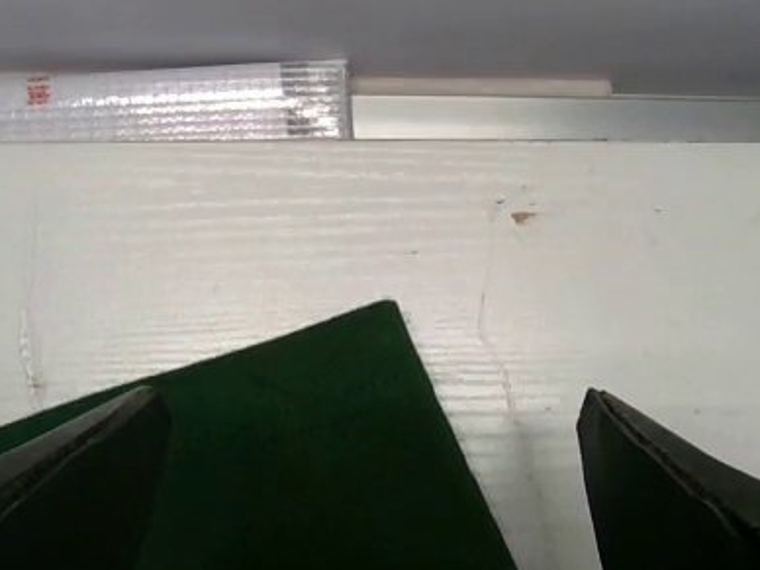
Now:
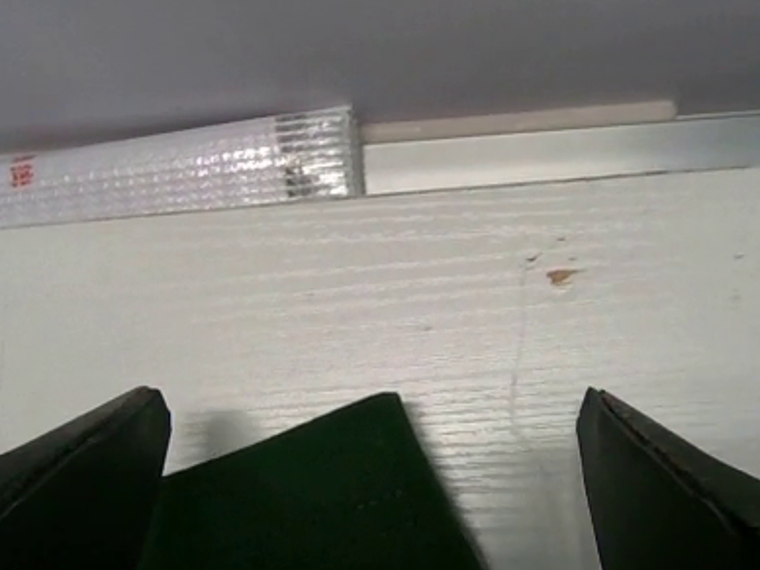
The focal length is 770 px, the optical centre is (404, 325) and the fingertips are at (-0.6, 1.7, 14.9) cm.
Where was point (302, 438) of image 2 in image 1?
[311, 337]
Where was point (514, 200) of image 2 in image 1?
[486, 153]
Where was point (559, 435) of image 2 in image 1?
[515, 343]
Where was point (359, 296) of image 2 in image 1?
[358, 223]
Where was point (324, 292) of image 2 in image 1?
[328, 218]
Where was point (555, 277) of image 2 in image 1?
[518, 217]
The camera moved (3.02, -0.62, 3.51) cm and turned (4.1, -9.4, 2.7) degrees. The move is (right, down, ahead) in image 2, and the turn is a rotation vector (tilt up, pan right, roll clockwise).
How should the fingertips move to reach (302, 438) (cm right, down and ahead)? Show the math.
Same point in image 1: (311, 337)
Lens distortion: small
With the camera's turn undone = (311, 337) rotated by (-4.1, 9.4, -2.7) degrees = (440, 394)
Parallax in x = 440 - 302 = 138 px
Pixels from centre = 440 - 404 = 36 px
Depth = (focal length * move right - pixels from centre * move ahead) / parallax = (770 * 3.02 - 36 * 3.51) / 138 = (2325.4 - 126.36) / 138 = 2199.04 / 138 = 15.9 cm
Right of the camera = (x - centre x) * depth / focal length = (302 - 404) * 15.9 / 770 = -2.1 cm
Down from the camera = (y - centre y) * depth / focal length = (438 - 325) * 15.9 / 770 = 2.3 cm
Offset = (right, down, depth) - fingertips = (-2.1, 2.3, 15.9) - (-0.6, 1.7, 14.9) = (-1.5, 0.6, 1.0) cm
Between the fingers? maybe
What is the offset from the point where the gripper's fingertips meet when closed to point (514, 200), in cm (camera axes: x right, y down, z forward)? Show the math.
Same point in image 1: (486, 153)
Lens distortion: small
With the camera's turn undone = (486, 153) rotated by (-4.1, 9.4, -2.7) degrees = (608, 199)
Parallax in x = 608 - 514 = 94 px
Pixels from centre = 608 - 404 = 204 px
Depth = (focal length * move right - pixels from centre * move ahead) / parallax = (770 * 3.02 - 204 * 3.51) / 94 = (2325.4 - 716.04) / 94 = 1609.36 / 94 = 17.1 cm
Right of the camera = (x - centre x) * depth / focal length = (514 - 404) * 17.1 / 770 = 2.4 cm
Down from the camera = (y - centre y) * depth / focal length = (200 - 325) * 17.1 / 770 = -2.8 cm
Offset = (right, down, depth) - fingertips = (2.4, -2.8, 17.1) - (-0.6, 1.7, 14.9) = (3.0, -4.5, 2.2) cm
Between the fingers? no
